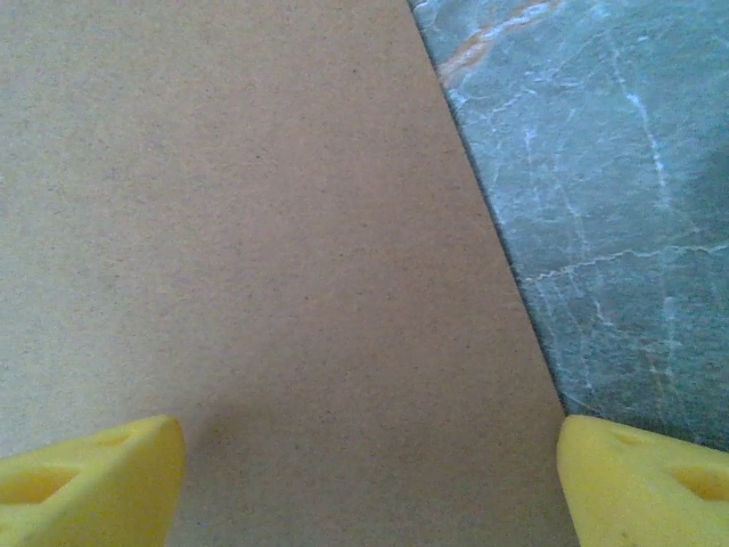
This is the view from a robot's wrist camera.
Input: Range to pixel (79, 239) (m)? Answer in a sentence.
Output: As far as I can tell, pixel (79, 239) is 0.133 m from the camera.
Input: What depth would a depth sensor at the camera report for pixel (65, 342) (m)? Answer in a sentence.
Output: Pixel (65, 342) has a depth from the camera of 0.131 m.
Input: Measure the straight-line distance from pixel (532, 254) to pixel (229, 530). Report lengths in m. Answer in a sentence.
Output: Pixel (532, 254) and pixel (229, 530) sit about 0.104 m from each other.
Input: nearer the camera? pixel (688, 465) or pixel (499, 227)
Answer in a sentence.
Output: Pixel (688, 465) and pixel (499, 227) differ in depth, and the closer of them is pixel (688, 465).
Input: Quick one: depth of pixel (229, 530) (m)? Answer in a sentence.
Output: As far as I can tell, pixel (229, 530) is 0.117 m from the camera.
